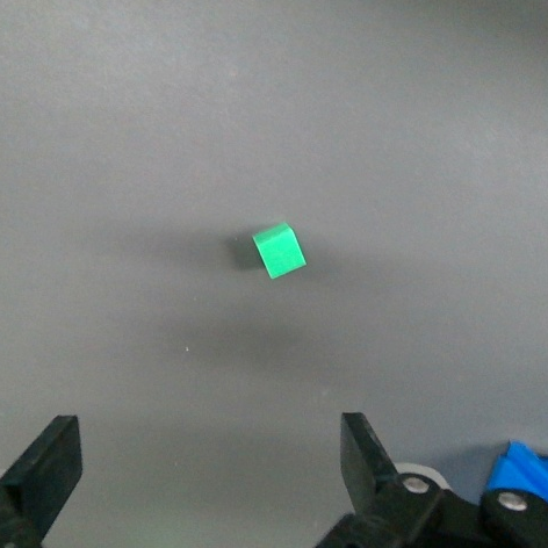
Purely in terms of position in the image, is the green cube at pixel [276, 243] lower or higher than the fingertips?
The green cube at pixel [276, 243] is higher in the image.
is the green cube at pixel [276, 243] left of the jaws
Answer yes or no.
No.
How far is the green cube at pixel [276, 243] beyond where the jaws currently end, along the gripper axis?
The approach depth from the fingertips to the green cube at pixel [276, 243] is about 248 mm.
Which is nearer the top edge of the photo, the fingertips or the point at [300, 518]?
The fingertips are nearer the top of the photo than the point at [300, 518].
